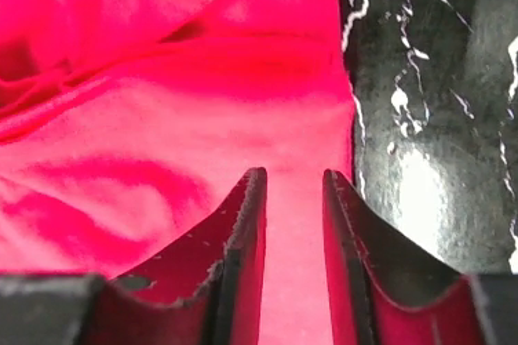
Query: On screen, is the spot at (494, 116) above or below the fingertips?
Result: Above
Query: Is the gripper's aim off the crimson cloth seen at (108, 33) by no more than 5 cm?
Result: No
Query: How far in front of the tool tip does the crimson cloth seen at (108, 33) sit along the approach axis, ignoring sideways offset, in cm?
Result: 7 cm
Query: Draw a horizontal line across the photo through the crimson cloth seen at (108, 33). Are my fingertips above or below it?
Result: Below
